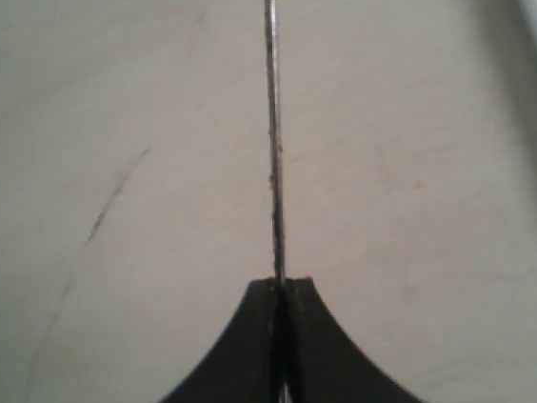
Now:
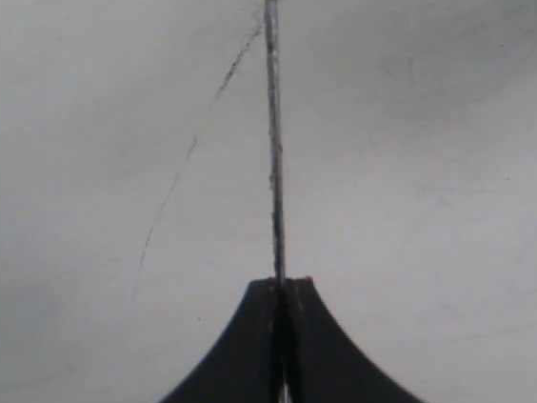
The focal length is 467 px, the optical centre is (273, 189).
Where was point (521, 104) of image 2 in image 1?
[348, 264]
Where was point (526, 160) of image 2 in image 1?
[357, 311]
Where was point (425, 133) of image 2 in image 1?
hidden
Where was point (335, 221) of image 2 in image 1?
hidden
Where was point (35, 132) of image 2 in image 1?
out of view
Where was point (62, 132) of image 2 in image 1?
out of view
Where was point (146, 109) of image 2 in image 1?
[13, 254]
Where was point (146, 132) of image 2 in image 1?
[14, 277]
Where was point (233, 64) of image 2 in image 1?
[98, 216]
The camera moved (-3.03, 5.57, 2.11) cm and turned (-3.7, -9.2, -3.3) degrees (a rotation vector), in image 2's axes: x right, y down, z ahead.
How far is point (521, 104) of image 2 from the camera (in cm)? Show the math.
Same point in image 1: (348, 264)
Lens distortion: small
Corrected for the turn = (348, 264) rotated by (3.7, 9.2, 3.3) degrees = (423, 242)
Shift in y = 242 − 104 = 138 px
Pixels from centre = 242 − 189 = 53 px
Depth = (focal length × move down − pixels from centre × move ahead) ÷ shift = (467 × 5.57 − 53 × 2.11) ÷ 138 = (2601.19 − 111.83) ÷ 138 = 2489.36 ÷ 138 = 18.0 cm
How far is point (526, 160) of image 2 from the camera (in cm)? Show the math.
Same point in image 1: (357, 311)
Lens distortion: small
Corrected for the turn = (357, 311) rotated by (3.7, 9.2, 3.3) degrees = (429, 291)
Shift in y = 291 − 160 = 131 px
Pixels from centre = 291 − 189 = 102 px
Depth = (focal length × move down − pixels from centre × move ahead) ÷ shift = (467 × 5.57 − 102 × 2.11) ÷ 131 = (2601.19 − 215.22) ÷ 131 = 2385.97 ÷ 131 = 18.2 cm
